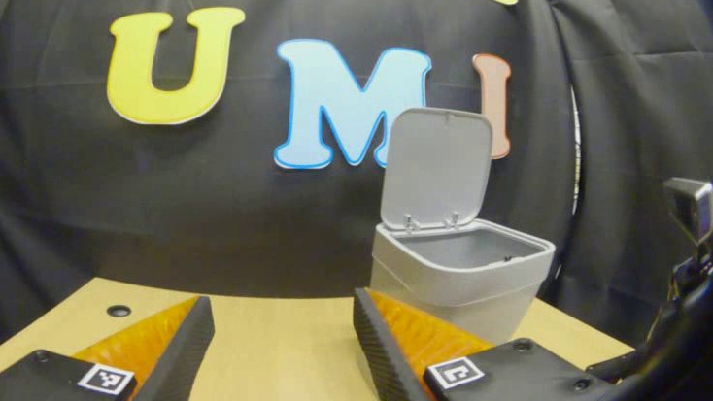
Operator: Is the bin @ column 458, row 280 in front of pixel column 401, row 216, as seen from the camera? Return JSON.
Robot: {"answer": true}
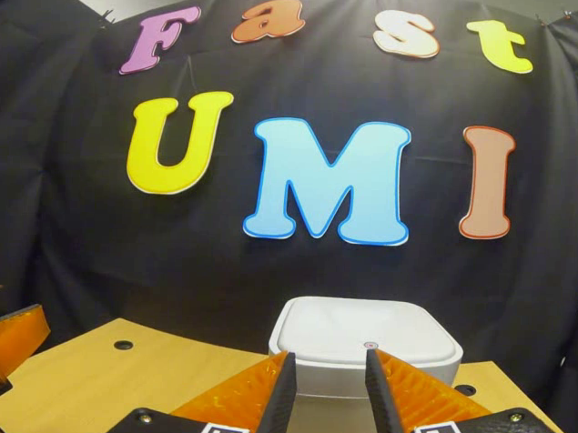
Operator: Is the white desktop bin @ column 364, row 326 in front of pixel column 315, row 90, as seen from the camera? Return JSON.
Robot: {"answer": true}
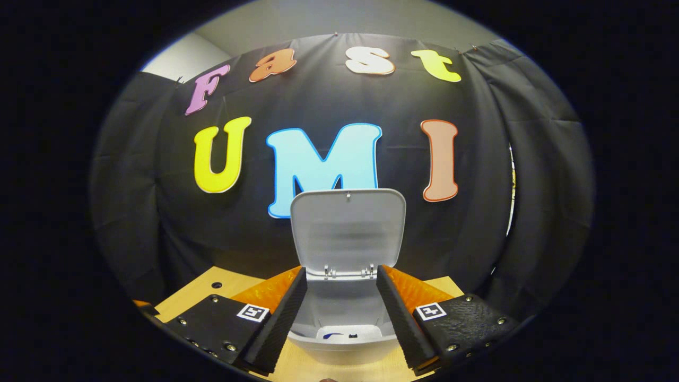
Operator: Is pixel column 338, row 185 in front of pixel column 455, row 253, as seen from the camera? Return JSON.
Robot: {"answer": true}
